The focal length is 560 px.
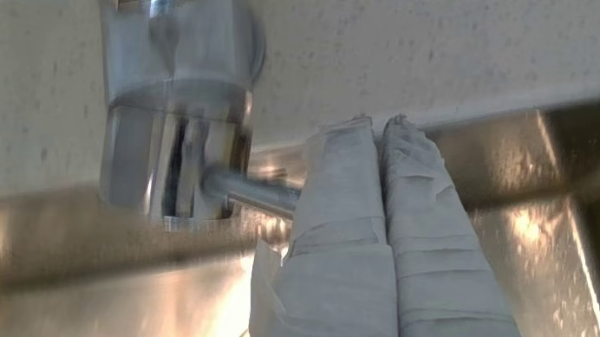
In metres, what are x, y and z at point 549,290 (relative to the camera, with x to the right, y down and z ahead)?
(0.184, 0.091, 0.407)

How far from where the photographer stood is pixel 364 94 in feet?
0.732

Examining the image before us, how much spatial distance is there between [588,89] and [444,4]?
2.59 inches

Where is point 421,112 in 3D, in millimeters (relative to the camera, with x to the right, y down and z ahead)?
(48, -22, 221)

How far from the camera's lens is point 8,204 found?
233 mm

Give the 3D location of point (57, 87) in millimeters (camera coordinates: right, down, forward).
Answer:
(-98, -32, 228)

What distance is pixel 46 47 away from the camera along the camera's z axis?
23.0 centimetres

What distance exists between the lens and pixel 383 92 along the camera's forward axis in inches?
8.75

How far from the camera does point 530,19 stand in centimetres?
22.3

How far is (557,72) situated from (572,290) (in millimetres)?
248

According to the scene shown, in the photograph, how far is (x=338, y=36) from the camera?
0.746 feet

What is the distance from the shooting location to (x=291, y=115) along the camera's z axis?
0.224 m

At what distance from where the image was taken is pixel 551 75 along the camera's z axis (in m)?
0.217

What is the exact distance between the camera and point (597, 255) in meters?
0.406

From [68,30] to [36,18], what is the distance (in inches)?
0.56

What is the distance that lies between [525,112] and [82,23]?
0.183 meters

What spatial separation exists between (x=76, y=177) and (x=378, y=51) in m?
0.130
